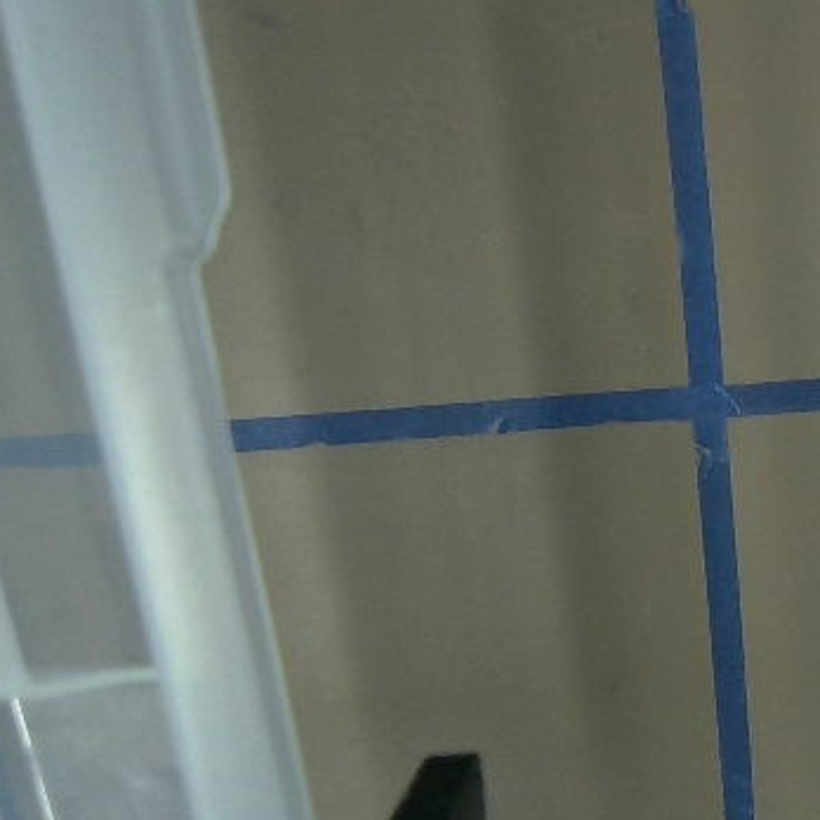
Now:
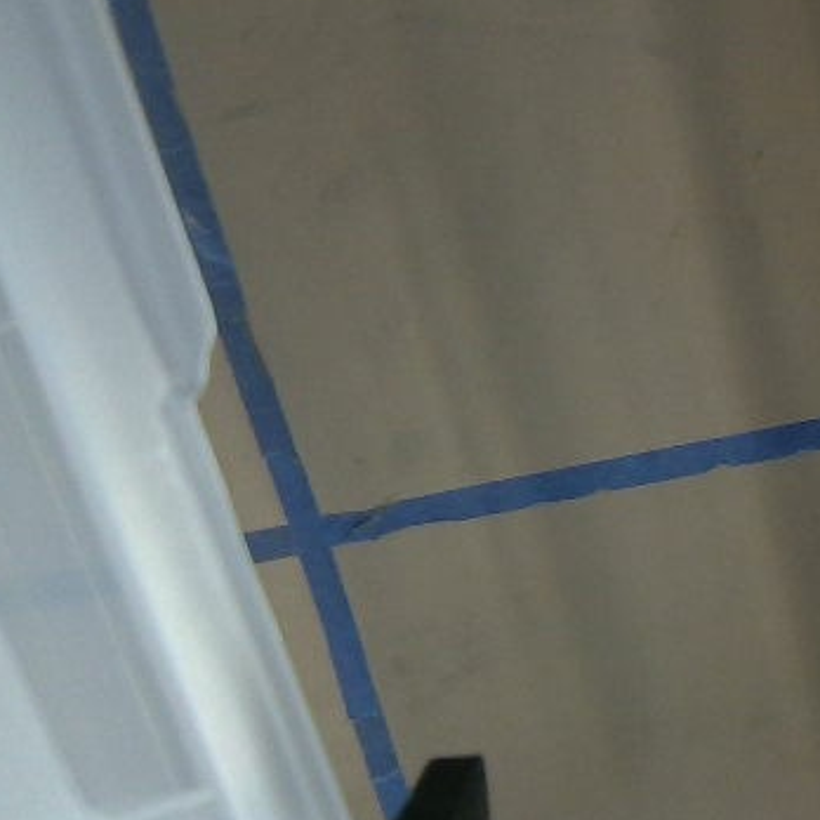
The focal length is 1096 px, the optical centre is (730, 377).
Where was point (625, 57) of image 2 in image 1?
[228, 19]
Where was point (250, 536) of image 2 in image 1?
out of view
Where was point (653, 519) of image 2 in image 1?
[245, 487]
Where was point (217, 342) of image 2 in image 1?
out of view
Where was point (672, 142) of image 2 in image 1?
[273, 110]
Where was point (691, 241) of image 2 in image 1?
[290, 212]
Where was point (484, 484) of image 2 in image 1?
[72, 430]
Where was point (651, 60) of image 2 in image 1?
[254, 25]
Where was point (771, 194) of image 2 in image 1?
[373, 174]
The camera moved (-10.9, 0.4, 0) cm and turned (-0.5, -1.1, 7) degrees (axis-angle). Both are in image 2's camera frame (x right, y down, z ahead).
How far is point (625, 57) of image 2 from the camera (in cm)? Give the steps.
Same point in image 1: (228, 19)
Lens distortion: small
Corrected for the turn = (228, 19) rotated by (0.5, 1.1, -7) degrees = (212, 74)
Disparity in x = 212 − 625 = -413 px
Pixels from centre = 212 − 730 = -518 px
Depth = (focal length × move right − pixels from centre × move ahead) ÷ disparity = (1096 × (-10.9) − (-518) × 0) ÷ (-413) = (-11946.4 − 0) ÷ (-413) = -11946.4 ÷ (-413) = 28.9 cm
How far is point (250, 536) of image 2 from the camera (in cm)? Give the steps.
Same point in image 1: out of view, so can't triangulate
Depth by eye ≈ 31.9 cm
